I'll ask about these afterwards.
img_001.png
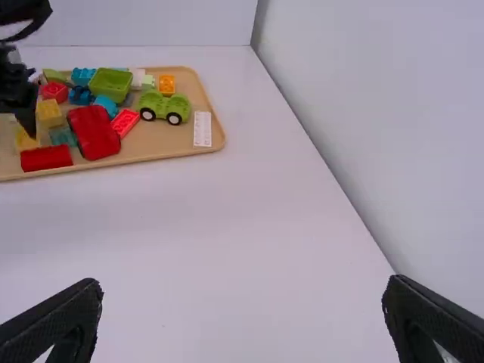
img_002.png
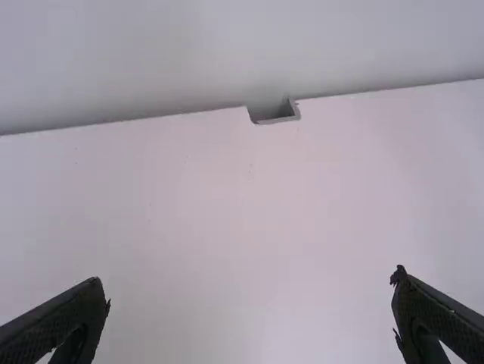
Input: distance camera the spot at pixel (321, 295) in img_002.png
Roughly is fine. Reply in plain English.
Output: That's 11 inches.
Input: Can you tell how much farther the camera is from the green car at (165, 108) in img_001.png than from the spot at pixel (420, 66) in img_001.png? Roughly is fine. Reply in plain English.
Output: Roughly 6 inches farther from the camera.
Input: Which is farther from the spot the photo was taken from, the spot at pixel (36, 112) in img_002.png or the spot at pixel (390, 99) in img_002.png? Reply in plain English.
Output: The farther one is the spot at pixel (390, 99) in img_002.png.
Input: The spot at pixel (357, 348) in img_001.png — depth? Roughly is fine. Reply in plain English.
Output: 14 inches, roughly.
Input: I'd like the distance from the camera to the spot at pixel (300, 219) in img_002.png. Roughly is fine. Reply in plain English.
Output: 12 inches or so.
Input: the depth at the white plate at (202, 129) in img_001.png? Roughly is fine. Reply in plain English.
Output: About 22 inches from the camera.
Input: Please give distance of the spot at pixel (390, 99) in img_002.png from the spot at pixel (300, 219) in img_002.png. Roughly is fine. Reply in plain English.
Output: 10 inches
